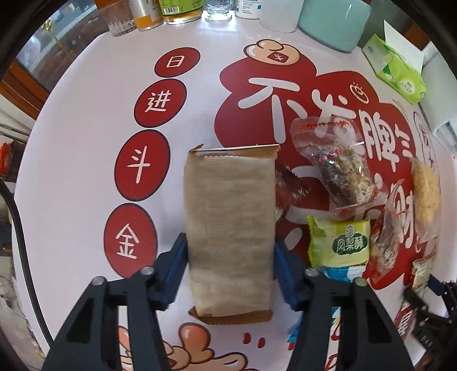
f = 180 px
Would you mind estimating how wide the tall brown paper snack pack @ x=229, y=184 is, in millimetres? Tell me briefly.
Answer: Width-wise, the tall brown paper snack pack @ x=229, y=184 comes in at 53 millimetres.
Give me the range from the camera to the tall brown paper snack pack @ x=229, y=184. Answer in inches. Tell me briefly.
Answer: The range from the camera to the tall brown paper snack pack @ x=229, y=184 is 3.9 inches.
